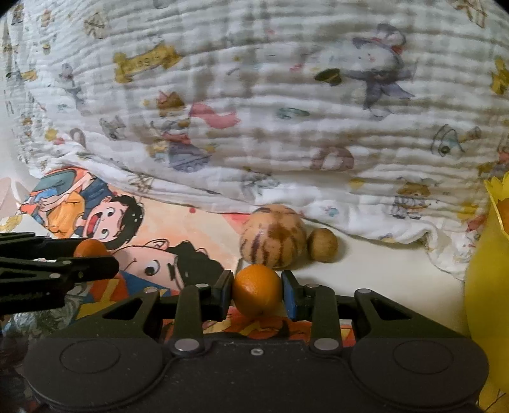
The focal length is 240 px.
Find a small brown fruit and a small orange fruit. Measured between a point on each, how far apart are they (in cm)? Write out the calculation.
Small brown fruit: at (322, 241), depth ≈ 18.5 cm
Small orange fruit: at (257, 291), depth ≈ 12.6 cm
Offset in the image plane ≈ 5.6 cm
Depth offset = 18.5 - 12.6 = 5.9 cm
Distance = √(offset in the image plane² + depth offset²) = √(5.6² + 5.9²) = 8.1 cm
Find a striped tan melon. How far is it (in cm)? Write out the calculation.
Position in the image: (273, 237)
Opposite edges: (242, 228), (305, 243)
Size in the image = √((305 - 242)² + (243 - 228)²) = 65 px
Physical size ≈ 4.9 cm
Depth = focal length · physical size / size in the image = 240 · 4.9 / 65 = 18.1 cm
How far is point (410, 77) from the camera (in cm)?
11.8
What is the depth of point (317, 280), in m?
0.180
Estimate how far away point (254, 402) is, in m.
0.036
